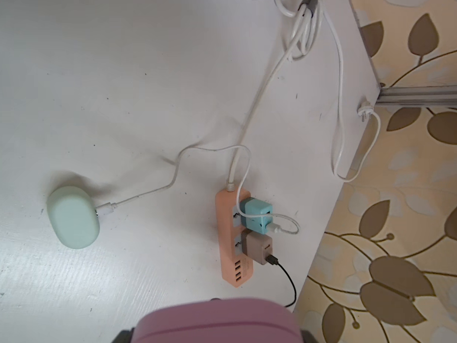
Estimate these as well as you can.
Which object lies further away from the lens, the pale mint oval case or the orange power strip? Answer: The orange power strip is further.
Quick one: depth of the teal charger at (252, 205)? A rough figure will do. Answer: Approximately 14 inches.
Roughly how long would you say the pale mint oval case is? A rough figure will do. Answer: 2 inches end to end.
